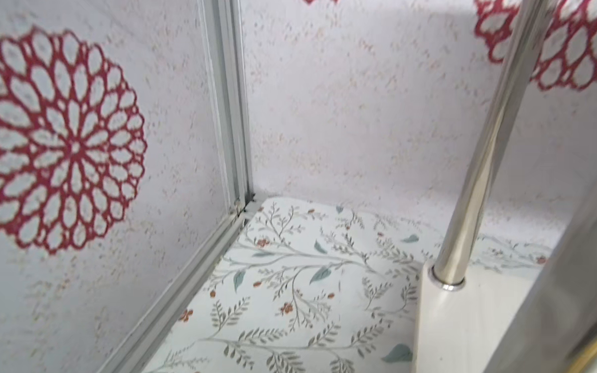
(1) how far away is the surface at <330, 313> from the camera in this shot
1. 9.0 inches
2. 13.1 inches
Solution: 2
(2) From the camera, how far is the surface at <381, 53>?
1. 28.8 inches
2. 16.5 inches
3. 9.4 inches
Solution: 2
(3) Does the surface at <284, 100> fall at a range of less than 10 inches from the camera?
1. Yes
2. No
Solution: 2
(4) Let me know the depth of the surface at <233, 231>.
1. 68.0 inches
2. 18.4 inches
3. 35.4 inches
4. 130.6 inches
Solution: 2
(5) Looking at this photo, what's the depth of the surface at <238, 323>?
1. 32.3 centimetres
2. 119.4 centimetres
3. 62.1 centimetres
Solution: 1
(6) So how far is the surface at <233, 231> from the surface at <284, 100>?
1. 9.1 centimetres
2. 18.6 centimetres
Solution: 2
